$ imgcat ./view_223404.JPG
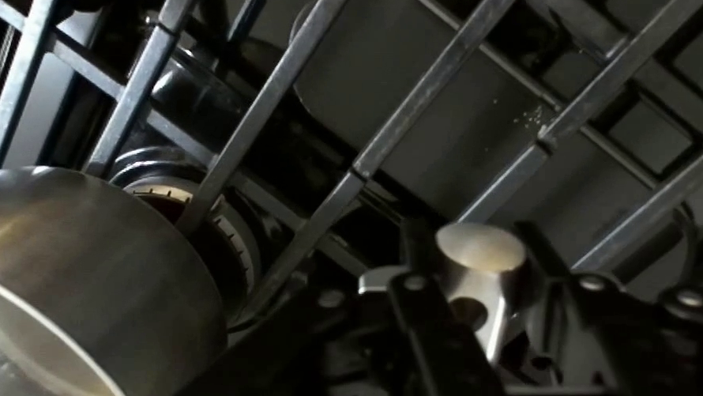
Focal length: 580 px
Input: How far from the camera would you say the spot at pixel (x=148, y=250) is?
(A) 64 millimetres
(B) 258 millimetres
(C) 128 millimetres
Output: B
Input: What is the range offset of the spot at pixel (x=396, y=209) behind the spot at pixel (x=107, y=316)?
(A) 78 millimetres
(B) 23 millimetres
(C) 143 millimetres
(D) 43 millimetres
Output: A
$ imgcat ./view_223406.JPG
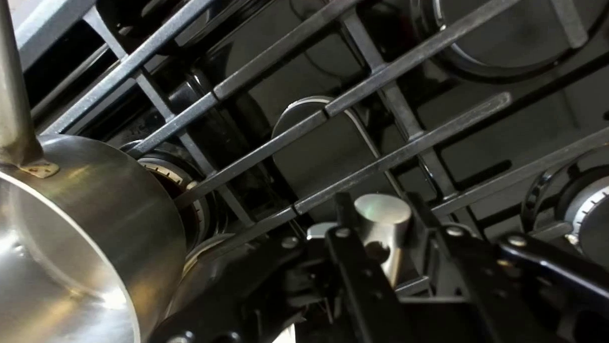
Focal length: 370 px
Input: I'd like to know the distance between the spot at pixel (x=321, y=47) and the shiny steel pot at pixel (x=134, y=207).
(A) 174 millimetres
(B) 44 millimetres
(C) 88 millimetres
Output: A
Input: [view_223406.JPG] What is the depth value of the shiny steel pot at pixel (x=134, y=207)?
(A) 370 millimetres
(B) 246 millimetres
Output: B
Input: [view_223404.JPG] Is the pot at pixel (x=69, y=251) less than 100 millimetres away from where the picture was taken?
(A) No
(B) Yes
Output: A
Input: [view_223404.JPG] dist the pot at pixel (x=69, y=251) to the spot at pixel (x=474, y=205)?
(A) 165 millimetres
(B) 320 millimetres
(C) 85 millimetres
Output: A
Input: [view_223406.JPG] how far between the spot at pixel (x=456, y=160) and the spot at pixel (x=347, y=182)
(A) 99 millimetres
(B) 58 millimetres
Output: A
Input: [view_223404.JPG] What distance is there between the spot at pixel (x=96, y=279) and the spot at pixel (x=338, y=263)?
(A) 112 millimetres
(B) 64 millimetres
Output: A
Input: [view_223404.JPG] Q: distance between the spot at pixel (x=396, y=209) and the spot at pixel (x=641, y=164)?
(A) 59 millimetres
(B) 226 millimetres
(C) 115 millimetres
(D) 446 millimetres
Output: C
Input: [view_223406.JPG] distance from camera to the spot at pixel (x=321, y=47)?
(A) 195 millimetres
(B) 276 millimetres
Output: B
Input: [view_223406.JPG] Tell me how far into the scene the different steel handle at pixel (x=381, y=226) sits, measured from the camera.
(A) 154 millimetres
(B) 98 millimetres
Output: A
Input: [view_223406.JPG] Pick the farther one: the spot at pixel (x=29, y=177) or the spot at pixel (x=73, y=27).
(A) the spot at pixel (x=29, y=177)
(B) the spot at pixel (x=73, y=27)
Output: B
